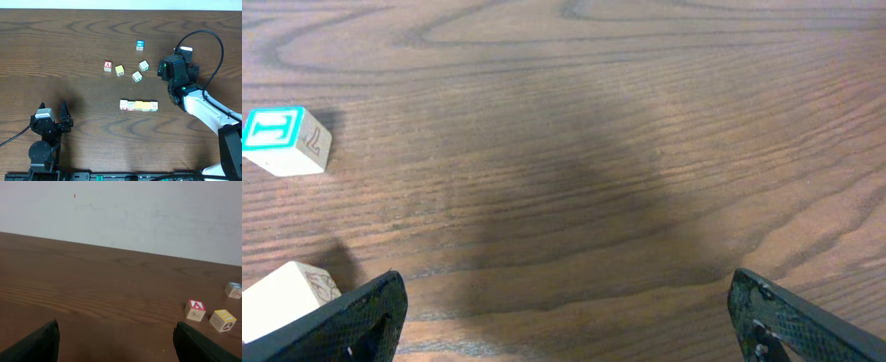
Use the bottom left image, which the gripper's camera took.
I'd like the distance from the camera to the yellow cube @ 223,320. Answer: 30.5 centimetres
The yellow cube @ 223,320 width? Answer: 4.4 centimetres
